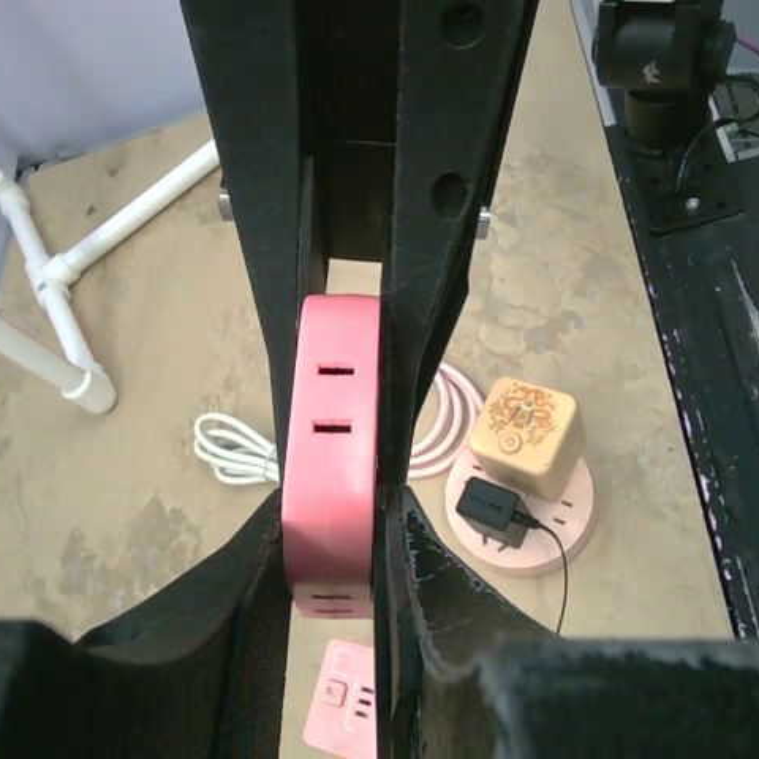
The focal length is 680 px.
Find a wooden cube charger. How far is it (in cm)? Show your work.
Location: (527, 435)
Opposite edges: (478, 418), (579, 456)
Apparent size = sqrt((579 - 478)^2 + (456 - 418)^2) = 108 px
Real size: about 6.9 cm
Distance from the camera = focal length * real size / apparent size = 680 * 6.9 / 108 = 43.4 cm
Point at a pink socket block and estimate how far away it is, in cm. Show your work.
Location: (331, 419)
Opposite edges: (325, 617), (333, 296)
Apparent size = sqrt((333 - 325)^2 + (617 - 296)^2) = 321 px
Real size: about 6.5 cm
Distance from the camera = focal length * real size / apparent size = 680 * 6.5 / 321 = 13.8 cm
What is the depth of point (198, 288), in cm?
69.5
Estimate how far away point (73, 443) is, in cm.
66.4
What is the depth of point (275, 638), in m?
0.083
